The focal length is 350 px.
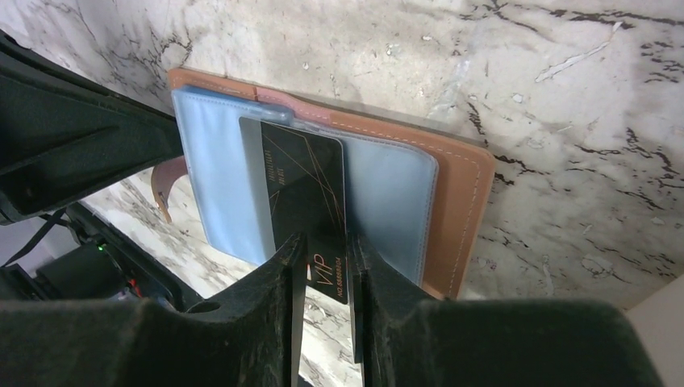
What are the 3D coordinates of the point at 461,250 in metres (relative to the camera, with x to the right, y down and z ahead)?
(0.042, 0.019, 0.124)

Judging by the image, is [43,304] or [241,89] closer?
[43,304]

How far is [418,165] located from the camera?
116mm

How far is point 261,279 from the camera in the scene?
92 mm

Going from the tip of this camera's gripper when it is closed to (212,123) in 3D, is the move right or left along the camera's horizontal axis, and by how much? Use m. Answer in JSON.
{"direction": "left", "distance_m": 0.053}

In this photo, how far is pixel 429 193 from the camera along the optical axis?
0.387 ft

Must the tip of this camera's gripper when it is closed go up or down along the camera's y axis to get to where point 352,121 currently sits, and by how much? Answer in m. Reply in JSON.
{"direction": "up", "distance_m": 0.045}

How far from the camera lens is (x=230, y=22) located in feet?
0.460

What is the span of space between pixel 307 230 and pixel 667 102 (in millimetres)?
124

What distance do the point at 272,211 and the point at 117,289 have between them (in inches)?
11.85

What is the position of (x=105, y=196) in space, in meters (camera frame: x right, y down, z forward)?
(-0.224, 0.000, 0.324)

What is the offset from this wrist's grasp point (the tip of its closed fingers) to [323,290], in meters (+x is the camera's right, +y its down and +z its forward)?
(-0.003, 0.028, 0.022)

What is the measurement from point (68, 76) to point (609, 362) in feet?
0.681

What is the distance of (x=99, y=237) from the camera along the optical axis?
362mm

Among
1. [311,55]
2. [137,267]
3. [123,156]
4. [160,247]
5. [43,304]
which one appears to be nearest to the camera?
[43,304]

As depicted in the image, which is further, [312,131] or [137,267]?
[137,267]

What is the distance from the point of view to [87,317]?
1.29 inches

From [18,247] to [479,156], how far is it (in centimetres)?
44.0

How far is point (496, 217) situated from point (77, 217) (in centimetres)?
43.7

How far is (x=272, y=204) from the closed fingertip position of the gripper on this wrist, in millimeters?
32

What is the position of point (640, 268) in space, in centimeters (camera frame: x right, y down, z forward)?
(8.5, 2.1, 10.0)

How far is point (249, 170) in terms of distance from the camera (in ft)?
0.518

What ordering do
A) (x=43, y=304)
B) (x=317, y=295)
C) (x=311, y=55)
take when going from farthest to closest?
1. (x=317, y=295)
2. (x=311, y=55)
3. (x=43, y=304)

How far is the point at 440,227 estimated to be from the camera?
0.124m

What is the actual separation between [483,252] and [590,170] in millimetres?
45

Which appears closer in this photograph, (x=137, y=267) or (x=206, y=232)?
(x=206, y=232)

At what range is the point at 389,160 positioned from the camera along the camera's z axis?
12.0cm
